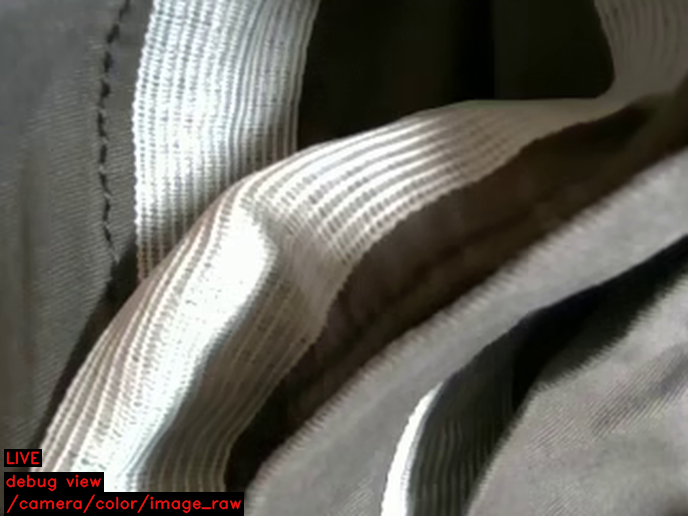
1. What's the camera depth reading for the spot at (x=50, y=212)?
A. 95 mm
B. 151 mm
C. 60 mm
A
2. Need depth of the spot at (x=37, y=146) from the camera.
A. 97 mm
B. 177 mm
A
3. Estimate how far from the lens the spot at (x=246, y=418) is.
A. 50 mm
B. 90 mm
B
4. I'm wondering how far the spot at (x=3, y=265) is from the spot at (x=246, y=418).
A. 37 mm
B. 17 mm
A
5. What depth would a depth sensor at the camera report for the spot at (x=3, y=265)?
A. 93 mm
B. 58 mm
A
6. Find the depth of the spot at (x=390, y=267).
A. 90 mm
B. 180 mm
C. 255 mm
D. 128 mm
A
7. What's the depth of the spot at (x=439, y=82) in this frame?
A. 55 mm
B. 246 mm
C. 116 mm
C
